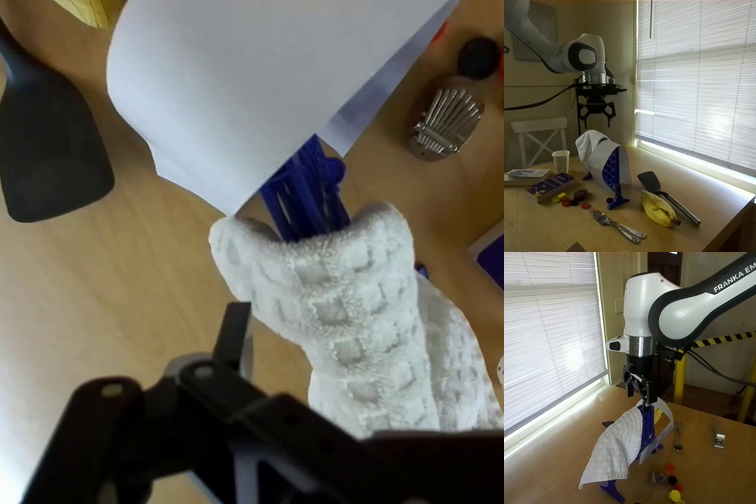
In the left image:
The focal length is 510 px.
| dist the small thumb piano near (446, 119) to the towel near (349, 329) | 9.8 inches |
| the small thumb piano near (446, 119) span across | 1.6 inches |
